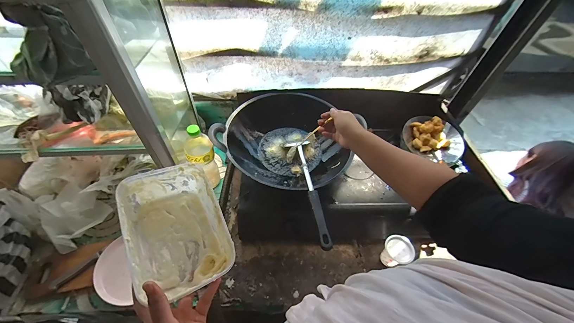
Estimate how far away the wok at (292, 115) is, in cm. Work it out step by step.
Edge pixels: (214, 145), (340, 145)
Real size ≈ 36.9 cm
Size in pixels = 340 - 214 = 126 px
Focal length ≈ 250 px
Distance from the camera = focal length × real size / size in pixels = 250 × 36.9 / 126 = 73.2 cm
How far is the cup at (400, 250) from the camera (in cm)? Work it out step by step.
Edge pixels: (379, 255), (416, 255)
Real size ≈ 9.7 cm
Size in pixels = 416 - 379 = 37 px
Distance from the camera = focal length × real size / size in pixels = 250 × 9.7 / 37 = 65.5 cm
